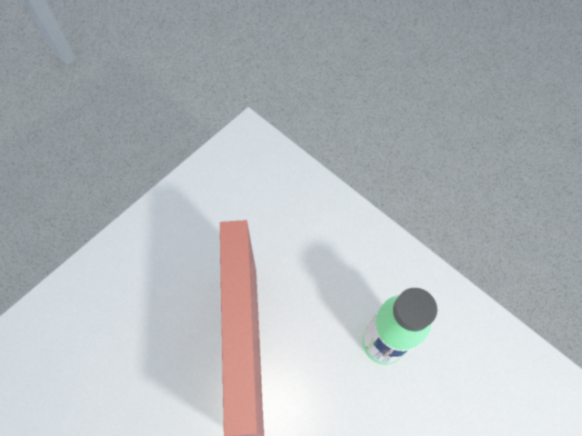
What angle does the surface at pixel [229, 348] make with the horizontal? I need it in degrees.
0
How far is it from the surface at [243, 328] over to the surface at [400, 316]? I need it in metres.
0.114
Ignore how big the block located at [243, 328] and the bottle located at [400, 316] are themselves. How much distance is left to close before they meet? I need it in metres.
0.099
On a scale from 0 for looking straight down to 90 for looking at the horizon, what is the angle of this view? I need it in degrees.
24
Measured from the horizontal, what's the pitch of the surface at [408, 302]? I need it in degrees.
0
